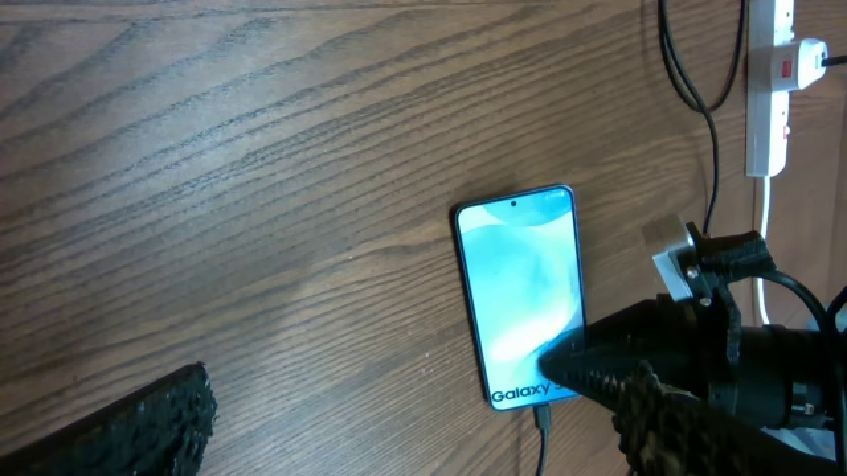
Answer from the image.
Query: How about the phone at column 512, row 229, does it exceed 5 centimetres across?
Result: Yes
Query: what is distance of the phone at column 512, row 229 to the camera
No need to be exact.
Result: 11 inches
